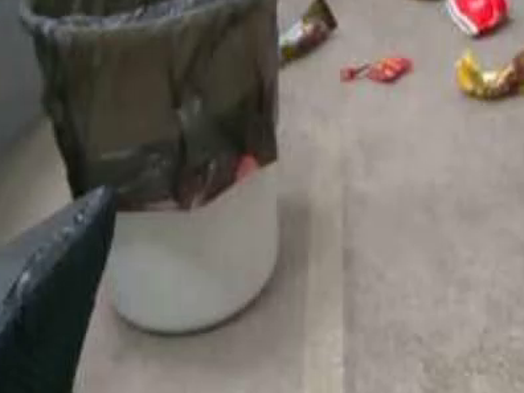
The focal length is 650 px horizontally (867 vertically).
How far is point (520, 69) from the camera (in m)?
0.999
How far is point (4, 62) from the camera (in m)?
1.022
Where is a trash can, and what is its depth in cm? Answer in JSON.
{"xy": [156, 32], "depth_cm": 52.8}
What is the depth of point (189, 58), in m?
0.546
